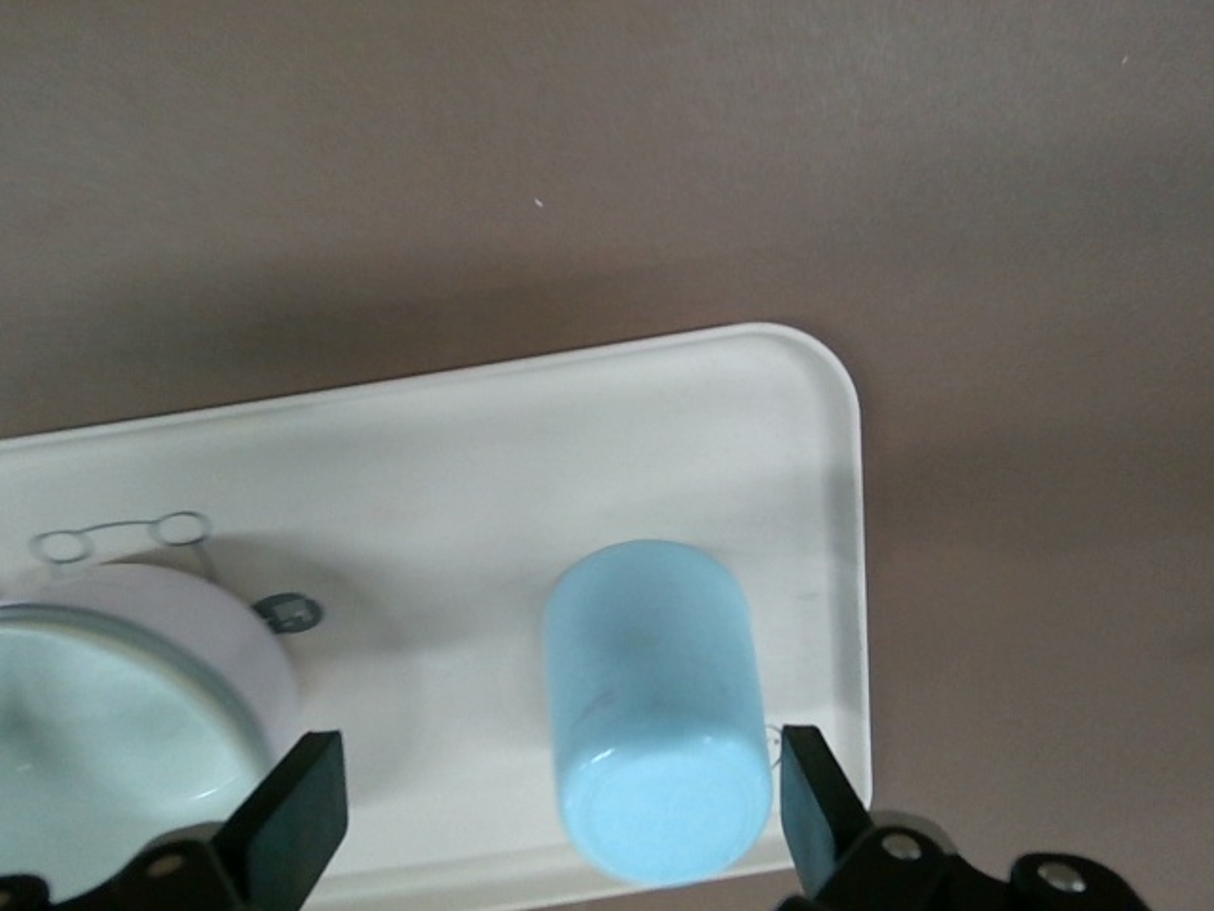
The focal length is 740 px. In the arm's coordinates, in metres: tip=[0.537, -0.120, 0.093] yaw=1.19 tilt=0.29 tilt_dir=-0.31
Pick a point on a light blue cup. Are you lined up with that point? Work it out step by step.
Light blue cup: pixel (655, 701)
Where the gripper would land: (575, 545)
Gap right in the picture ≈ 0.022 m
Gap up in the picture ≈ -0.007 m
Picture right, in the arm's axes = (cos(yaw), sin(yaw)) = (cos(1.19), sin(1.19)) = (0.372, 0.928)
Picture up, in the arm's axes = (-sin(yaw), cos(yaw)) = (-0.928, 0.372)
Move = gap right * picture right + gap up * picture up = 0.022 * (0.372, 0.928) + (-0.007) * (-0.928, 0.372) = (0.015, 0.018) m
Target = tip + move = (0.537, -0.120) + (0.015, 0.018) = (0.552, -0.102) m
Length of the move = sqrt(0.015^2 + 0.018^2) = 0.023 m
Lined up (within 0.02 m)? 0.023 >= 0.02, so no
